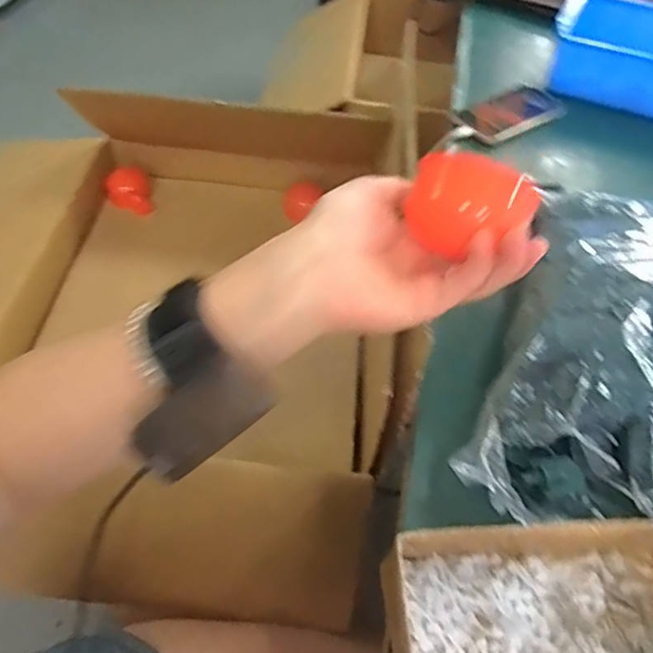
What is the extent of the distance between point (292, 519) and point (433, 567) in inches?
7.29

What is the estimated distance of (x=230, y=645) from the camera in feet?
1.817

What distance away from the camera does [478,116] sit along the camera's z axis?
2.473 feet

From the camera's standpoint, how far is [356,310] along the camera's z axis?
0.943ft

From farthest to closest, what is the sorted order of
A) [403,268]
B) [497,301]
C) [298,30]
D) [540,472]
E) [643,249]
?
[298,30], [497,301], [643,249], [540,472], [403,268]

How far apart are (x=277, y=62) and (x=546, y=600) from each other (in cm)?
118.4

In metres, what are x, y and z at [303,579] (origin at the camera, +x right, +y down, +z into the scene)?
(-0.024, 0.240, 0.572)

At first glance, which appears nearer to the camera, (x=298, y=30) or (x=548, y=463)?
(x=548, y=463)

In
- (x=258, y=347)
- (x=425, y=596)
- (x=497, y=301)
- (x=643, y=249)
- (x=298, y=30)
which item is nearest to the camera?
(x=258, y=347)

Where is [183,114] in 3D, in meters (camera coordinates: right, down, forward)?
(-0.167, -0.247, 0.672)

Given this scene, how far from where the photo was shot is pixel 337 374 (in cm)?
60.2

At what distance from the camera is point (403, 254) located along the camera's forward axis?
0.318 m

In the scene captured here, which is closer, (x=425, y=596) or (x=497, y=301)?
(x=425, y=596)

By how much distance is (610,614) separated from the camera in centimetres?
39.7

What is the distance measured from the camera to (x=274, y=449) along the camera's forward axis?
60.0 centimetres

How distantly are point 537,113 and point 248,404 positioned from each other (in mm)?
677

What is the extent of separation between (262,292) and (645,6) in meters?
0.832

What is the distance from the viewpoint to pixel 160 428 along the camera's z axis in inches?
10.85

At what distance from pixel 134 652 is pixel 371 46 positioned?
3.714ft

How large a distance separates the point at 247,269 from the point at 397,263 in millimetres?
79

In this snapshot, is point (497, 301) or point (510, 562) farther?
point (497, 301)

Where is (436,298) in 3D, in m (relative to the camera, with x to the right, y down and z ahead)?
(0.053, -0.014, 0.296)

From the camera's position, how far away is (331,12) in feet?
4.033
